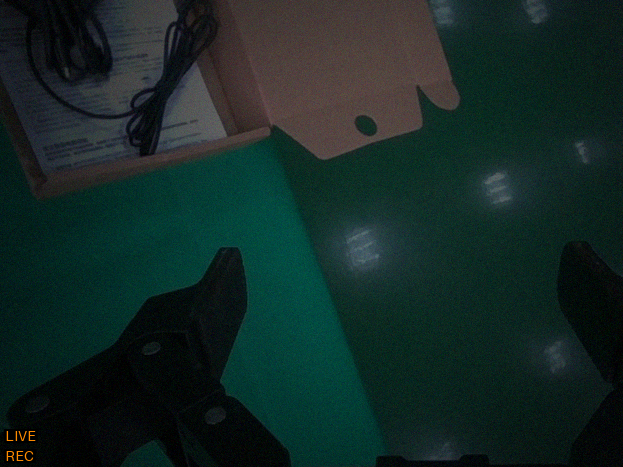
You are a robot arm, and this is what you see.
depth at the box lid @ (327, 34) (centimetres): 46.3
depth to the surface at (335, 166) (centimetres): 52.7
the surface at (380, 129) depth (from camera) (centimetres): 48.4
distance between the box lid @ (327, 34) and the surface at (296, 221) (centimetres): 17.8
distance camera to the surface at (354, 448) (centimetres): 49.5
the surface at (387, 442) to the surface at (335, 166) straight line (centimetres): 29.6
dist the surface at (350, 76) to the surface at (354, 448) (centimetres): 36.3
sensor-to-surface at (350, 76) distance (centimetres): 47.2
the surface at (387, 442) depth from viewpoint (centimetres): 52.1
